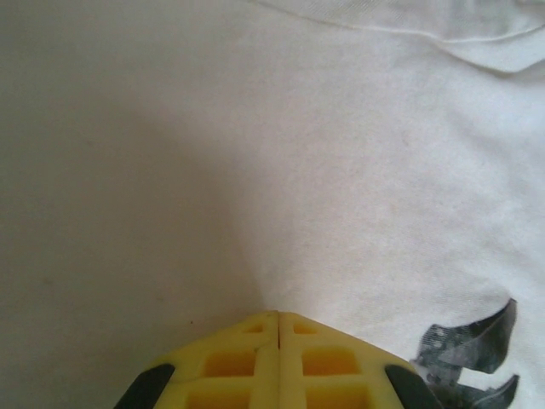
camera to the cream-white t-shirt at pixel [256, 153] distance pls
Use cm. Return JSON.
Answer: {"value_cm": 9.7}
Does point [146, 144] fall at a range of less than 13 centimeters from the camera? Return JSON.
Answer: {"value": true}
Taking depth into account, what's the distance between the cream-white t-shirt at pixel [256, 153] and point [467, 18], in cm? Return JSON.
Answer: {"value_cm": 10.4}
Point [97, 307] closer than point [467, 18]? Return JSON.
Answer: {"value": true}
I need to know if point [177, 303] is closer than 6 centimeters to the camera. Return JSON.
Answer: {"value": false}
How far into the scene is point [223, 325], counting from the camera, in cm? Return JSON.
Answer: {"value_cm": 9.5}
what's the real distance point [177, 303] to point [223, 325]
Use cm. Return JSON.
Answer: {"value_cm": 1.5}
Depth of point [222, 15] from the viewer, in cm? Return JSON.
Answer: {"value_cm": 9.2}
